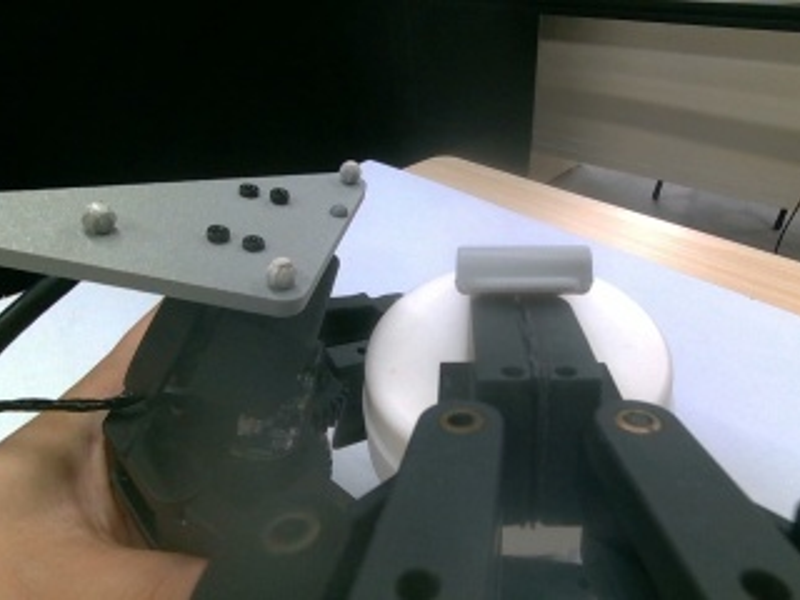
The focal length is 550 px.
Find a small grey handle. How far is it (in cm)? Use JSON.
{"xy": [526, 268], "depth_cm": 11.2}
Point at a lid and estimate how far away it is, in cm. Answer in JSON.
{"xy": [613, 328], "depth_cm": 13.2}
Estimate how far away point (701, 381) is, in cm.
28.3
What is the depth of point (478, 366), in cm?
8.5
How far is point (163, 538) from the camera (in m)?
0.125
